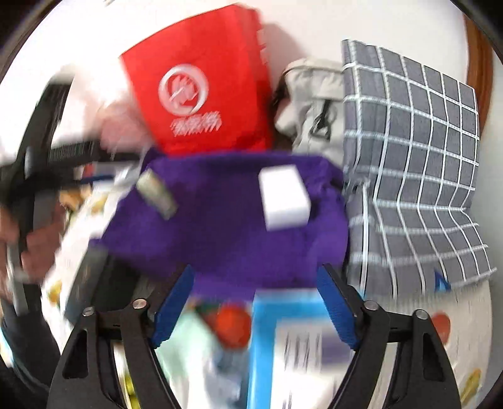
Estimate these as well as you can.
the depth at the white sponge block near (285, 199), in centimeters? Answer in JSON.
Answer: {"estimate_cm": 21.9}
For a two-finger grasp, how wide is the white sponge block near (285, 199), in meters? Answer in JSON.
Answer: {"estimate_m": 0.055}
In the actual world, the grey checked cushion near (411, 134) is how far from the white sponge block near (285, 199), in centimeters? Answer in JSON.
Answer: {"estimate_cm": 18.6}
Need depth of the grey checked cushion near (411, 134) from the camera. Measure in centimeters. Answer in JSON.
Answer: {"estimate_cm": 16.6}
